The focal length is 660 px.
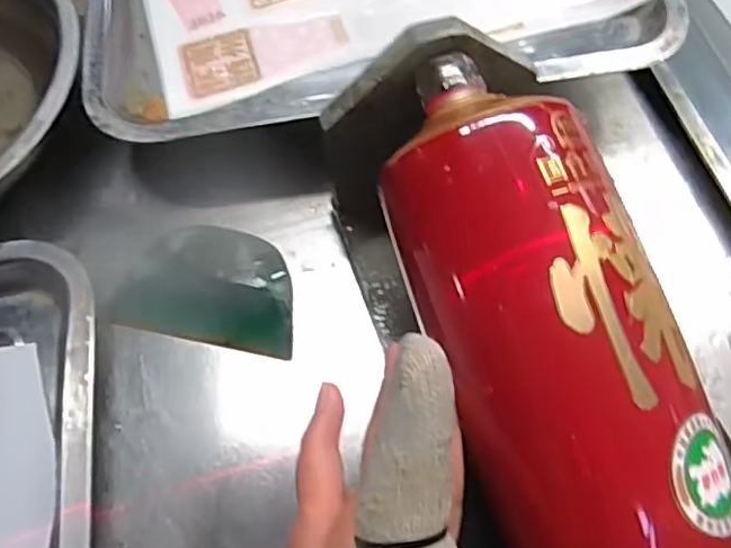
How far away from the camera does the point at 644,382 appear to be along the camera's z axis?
0.631ft

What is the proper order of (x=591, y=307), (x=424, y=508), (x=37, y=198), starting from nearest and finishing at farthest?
1. (x=424, y=508)
2. (x=591, y=307)
3. (x=37, y=198)

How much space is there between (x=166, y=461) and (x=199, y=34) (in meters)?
0.219

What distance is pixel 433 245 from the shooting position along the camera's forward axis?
0.223 meters

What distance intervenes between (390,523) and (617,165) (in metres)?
0.283

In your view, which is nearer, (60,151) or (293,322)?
(293,322)

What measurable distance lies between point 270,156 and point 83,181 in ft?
0.346

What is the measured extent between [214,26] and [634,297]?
271 millimetres

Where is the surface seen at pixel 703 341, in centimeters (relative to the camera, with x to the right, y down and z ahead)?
(17.2, 3.4, 32.4)

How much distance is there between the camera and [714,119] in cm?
37.0

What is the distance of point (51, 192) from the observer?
14.83 inches

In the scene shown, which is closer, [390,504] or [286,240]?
[390,504]

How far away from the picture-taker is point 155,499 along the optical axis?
314 millimetres

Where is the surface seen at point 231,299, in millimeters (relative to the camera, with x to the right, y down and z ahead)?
(-66, 12, 340)

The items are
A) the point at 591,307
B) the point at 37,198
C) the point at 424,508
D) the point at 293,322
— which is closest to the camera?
the point at 424,508

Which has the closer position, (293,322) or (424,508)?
(424,508)

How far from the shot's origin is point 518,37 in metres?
0.342

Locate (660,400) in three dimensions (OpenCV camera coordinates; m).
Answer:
(0.088, 0.037, 0.193)

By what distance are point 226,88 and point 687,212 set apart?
0.263 meters

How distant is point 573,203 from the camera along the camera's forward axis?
0.202 meters

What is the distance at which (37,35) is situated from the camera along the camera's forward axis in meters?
0.384

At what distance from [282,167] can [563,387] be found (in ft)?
0.724

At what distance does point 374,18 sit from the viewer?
13.69 inches
